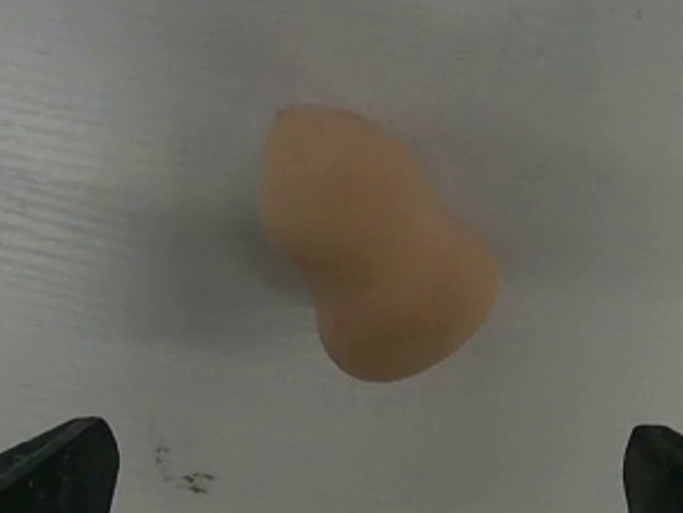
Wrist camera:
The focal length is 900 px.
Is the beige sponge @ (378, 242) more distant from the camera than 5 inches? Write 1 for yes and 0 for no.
1

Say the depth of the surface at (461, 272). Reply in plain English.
The camera is 7 inches from the surface at (461, 272).

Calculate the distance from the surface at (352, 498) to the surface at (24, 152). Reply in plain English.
They're about 4 inches apart.

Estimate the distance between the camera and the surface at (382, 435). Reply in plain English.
The camera is 8 inches from the surface at (382, 435).

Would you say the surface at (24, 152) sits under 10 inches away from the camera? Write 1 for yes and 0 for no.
1

